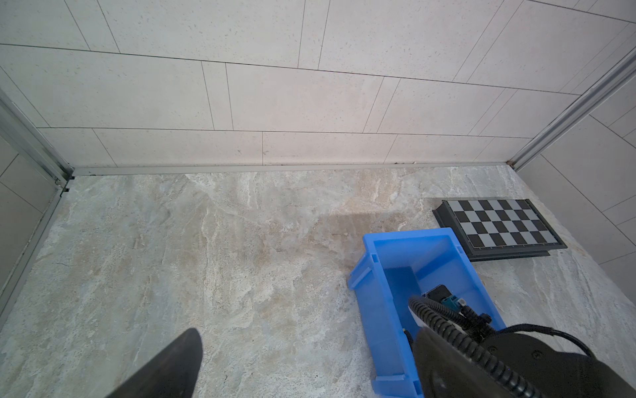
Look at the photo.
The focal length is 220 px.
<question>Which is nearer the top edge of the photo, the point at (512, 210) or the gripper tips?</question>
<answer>The point at (512, 210)</answer>
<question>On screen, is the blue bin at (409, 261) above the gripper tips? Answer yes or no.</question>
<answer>Yes</answer>
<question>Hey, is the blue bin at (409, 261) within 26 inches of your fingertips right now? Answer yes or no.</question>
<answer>Yes</answer>
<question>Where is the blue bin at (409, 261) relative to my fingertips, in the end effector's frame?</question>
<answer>Right 7.1 inches; down 7.6 inches; forward 10.3 inches</answer>
